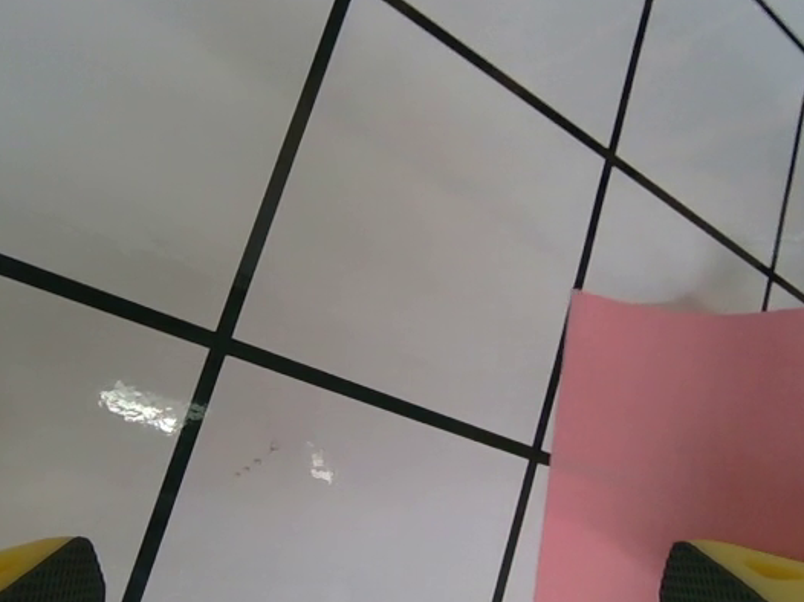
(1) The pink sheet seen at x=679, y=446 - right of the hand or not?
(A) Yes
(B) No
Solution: (A)
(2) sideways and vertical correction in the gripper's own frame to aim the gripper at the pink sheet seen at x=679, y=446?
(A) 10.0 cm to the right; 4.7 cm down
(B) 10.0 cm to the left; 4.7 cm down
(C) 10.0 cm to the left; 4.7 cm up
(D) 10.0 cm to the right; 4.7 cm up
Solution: (A)
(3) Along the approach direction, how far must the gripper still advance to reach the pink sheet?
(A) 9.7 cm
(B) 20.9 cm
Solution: (A)
